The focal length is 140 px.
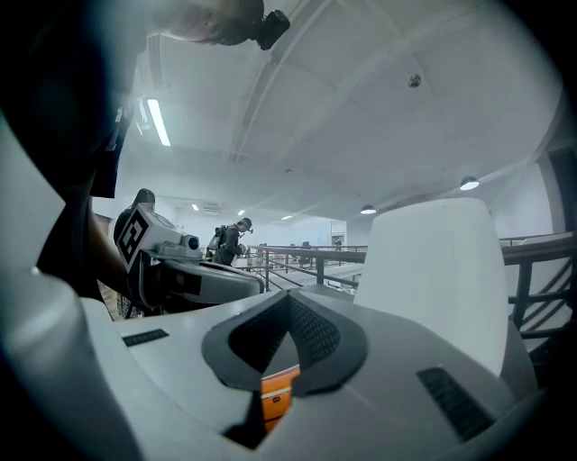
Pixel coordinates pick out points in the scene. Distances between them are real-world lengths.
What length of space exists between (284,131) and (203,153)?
6.871 ft

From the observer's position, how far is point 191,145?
257.6 centimetres

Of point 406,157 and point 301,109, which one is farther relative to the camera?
point 406,157

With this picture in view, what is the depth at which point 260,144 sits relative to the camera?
2814mm

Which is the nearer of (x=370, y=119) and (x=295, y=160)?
(x=370, y=119)

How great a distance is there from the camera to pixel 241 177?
3838 mm

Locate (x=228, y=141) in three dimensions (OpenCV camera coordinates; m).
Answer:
(-1.382, -1.924, 2.648)

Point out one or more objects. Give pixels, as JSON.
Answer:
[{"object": "packet", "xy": [276, 396]}]

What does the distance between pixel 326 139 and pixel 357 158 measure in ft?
3.380

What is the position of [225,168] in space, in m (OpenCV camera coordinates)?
(-1.788, -1.628, 3.458)

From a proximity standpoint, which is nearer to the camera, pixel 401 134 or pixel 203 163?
pixel 401 134

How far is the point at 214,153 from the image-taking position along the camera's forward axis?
2.914 m

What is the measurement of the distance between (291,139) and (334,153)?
3.626 feet

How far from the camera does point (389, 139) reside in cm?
234.6

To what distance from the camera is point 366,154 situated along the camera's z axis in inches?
114.14

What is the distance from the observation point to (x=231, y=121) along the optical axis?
2.166m

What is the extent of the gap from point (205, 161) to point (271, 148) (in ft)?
6.118

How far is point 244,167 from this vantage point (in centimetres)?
344.3
